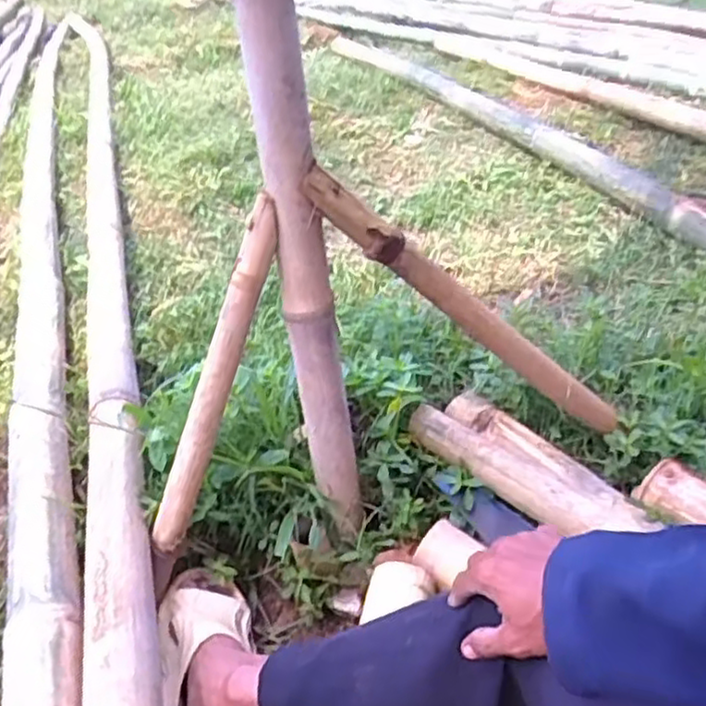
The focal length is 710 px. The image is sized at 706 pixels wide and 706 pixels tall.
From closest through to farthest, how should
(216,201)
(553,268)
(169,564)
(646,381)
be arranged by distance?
(169,564)
(646,381)
(553,268)
(216,201)

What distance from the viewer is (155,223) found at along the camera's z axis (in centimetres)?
169.2

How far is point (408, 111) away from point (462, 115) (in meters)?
0.203

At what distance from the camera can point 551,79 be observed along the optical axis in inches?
84.00

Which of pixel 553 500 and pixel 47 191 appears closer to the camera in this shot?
pixel 553 500

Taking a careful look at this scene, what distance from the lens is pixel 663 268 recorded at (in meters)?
1.325

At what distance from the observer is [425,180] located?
5.882 ft

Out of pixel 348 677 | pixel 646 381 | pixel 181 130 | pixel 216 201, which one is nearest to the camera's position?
pixel 348 677

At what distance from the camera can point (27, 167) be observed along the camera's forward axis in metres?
2.048

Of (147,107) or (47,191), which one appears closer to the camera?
(47,191)

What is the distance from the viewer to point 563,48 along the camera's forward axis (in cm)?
229.7

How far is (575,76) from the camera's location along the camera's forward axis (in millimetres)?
2069

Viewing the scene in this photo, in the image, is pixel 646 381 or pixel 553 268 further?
pixel 553 268

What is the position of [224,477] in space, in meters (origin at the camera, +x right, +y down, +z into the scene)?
(-0.170, 0.164, 0.935)

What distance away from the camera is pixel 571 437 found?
1.010m

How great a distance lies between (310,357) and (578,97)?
1539mm

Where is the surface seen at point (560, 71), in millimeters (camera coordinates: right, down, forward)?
(617, -836, 2111)

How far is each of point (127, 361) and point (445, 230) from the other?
76.6 centimetres

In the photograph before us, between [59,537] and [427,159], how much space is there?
1360mm

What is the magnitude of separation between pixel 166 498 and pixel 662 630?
549mm

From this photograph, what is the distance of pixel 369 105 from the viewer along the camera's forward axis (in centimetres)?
227.6

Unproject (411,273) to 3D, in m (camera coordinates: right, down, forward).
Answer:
(0.066, -0.089, 0.798)

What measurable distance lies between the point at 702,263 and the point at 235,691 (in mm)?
1090
